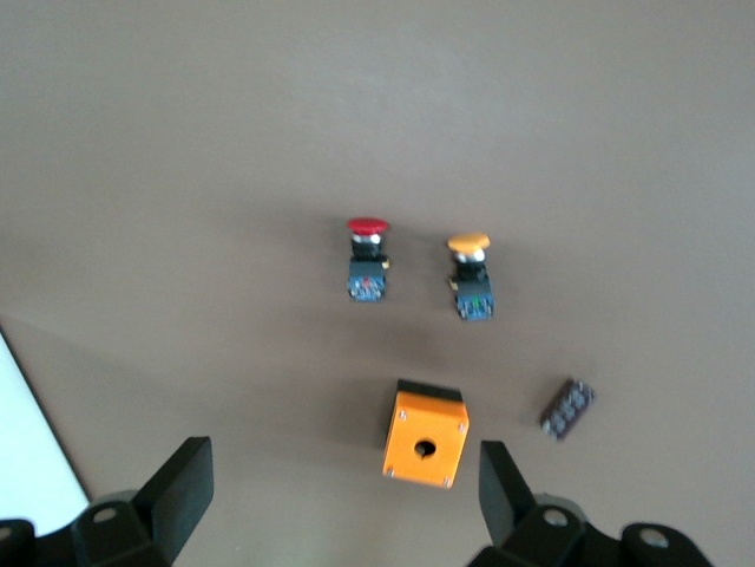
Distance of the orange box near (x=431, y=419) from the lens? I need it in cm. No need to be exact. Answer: Approximately 44 cm.
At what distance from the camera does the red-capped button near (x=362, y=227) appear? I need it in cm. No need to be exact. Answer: Approximately 43 cm.
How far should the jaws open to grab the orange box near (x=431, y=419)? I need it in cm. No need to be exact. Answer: Approximately 7 cm.
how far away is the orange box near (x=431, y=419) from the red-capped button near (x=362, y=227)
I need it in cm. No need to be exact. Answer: Approximately 20 cm.
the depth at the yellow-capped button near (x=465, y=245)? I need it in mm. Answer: Approximately 433 mm.
